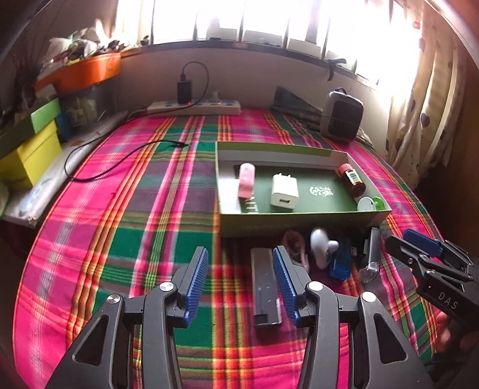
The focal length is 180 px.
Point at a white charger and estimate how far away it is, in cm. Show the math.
Position in the image: (285, 195)
Edge pixels: (271, 189), (298, 192)
Size in the image = √((298 − 271)² + (192 − 189)²) = 27 px
Actual size ≈ 3.3 cm
Depth = focal length × actual size / size in the image = 180 × 3.3 / 27 = 22.0 cm
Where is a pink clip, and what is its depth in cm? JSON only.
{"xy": [247, 169], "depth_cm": 22.8}
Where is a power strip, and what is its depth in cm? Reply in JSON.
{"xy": [227, 107], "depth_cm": 43.8}
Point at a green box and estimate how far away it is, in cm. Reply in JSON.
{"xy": [320, 207], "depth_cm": 23.2}
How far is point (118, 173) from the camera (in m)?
0.242
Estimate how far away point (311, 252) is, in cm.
16.2
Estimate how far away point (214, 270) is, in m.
0.160
